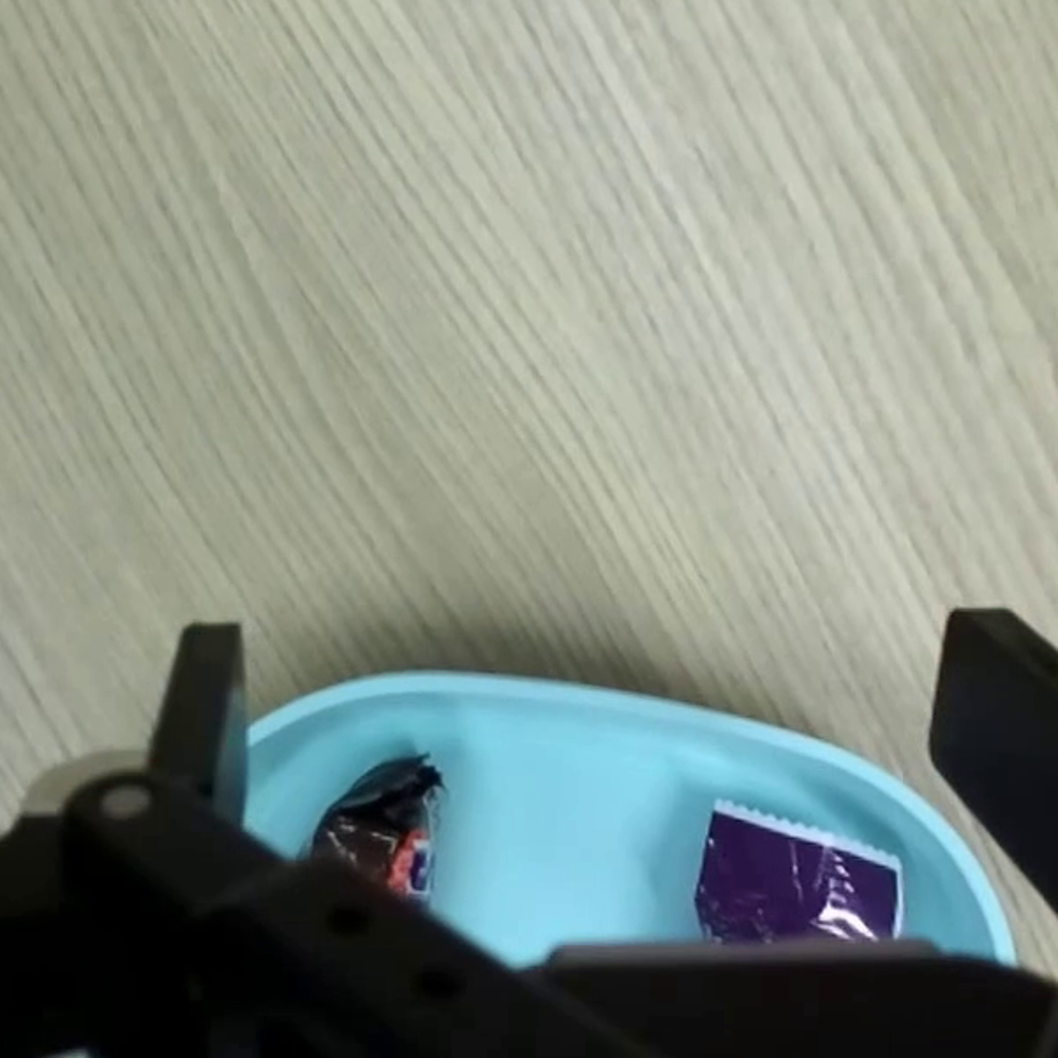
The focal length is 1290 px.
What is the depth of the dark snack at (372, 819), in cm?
27.7
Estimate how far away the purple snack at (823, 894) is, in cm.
27.2
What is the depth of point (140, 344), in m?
0.28
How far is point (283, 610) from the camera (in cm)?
28.6
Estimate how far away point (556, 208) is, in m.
0.27
